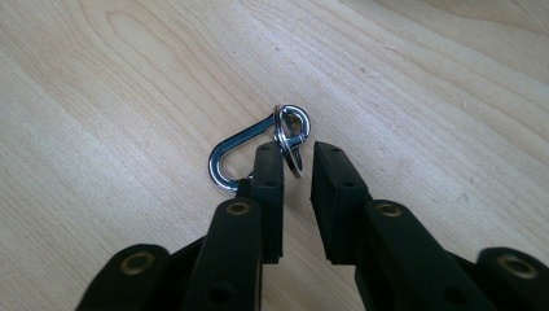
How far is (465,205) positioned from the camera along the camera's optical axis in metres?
0.121

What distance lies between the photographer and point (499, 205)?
121 mm

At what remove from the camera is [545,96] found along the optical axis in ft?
0.415

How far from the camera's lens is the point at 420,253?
0.186 ft

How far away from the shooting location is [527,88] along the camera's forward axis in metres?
0.127

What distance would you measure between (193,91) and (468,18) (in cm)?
13.2

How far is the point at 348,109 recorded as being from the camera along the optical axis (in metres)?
0.126

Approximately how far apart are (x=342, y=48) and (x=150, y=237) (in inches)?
4.71

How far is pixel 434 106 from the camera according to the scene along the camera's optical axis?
0.126m

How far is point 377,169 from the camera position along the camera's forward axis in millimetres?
123

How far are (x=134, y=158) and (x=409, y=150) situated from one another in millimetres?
122

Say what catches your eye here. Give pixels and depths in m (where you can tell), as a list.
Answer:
- key ring (291, 122)
- small silver carabiner clip (240, 139): 0.123 m

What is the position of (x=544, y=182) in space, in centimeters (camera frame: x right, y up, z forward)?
(11.8, -1.2, 12.2)

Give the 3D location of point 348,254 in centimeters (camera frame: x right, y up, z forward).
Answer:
(2.1, -2.8, 7.9)
